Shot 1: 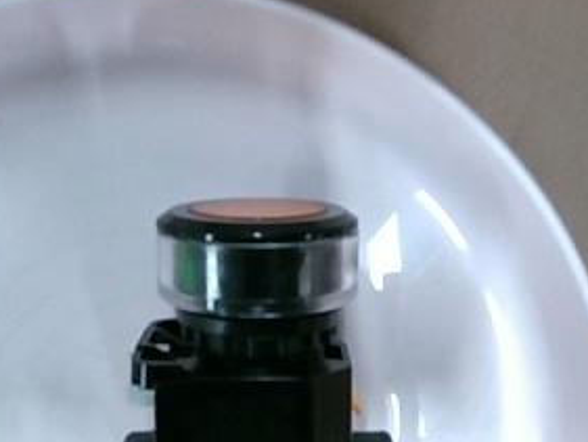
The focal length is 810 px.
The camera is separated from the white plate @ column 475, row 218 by 15.4 centimetres.
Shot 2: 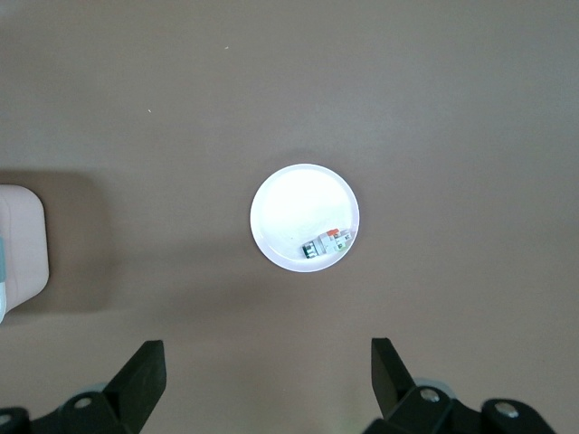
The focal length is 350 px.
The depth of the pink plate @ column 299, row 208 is 60.1 centimetres.
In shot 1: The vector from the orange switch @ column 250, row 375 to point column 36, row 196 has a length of 5.7 centimetres.
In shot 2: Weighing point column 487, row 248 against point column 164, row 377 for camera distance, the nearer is point column 164, row 377.
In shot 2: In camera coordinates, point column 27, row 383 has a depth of 64.3 centimetres.
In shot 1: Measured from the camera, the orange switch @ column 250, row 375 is 13.1 centimetres away.
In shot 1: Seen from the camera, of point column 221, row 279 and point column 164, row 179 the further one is point column 164, row 179.
